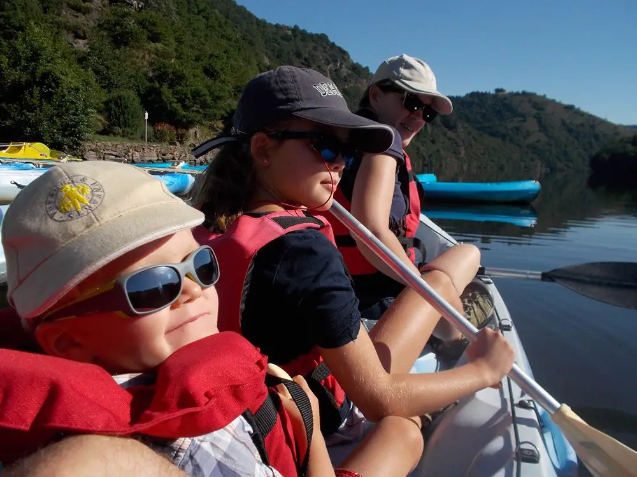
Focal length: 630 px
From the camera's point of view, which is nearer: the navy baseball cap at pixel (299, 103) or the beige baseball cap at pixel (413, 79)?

the navy baseball cap

